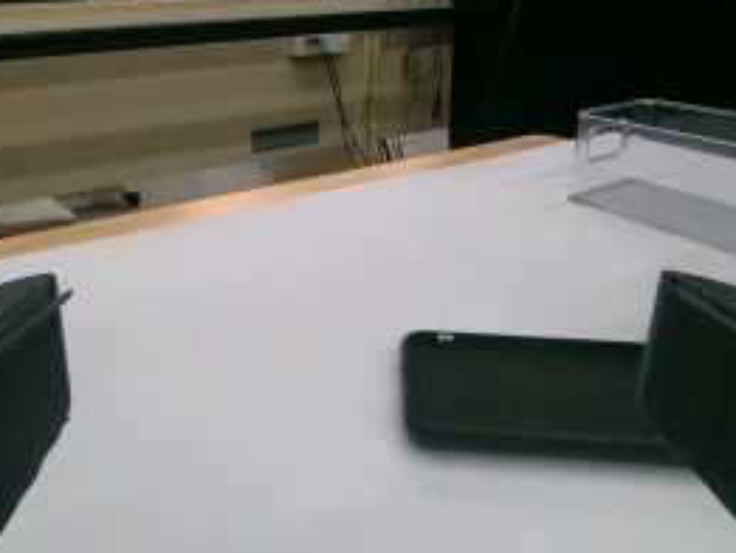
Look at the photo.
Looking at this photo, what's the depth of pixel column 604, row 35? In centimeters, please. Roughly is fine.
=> about 140 centimeters
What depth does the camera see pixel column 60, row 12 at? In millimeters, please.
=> about 1232 millimeters
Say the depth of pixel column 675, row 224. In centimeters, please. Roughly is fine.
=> about 48 centimeters
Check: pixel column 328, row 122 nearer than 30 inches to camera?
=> no
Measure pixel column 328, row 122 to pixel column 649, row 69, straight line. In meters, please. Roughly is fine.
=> about 0.81 meters
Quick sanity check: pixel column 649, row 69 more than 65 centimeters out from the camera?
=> yes
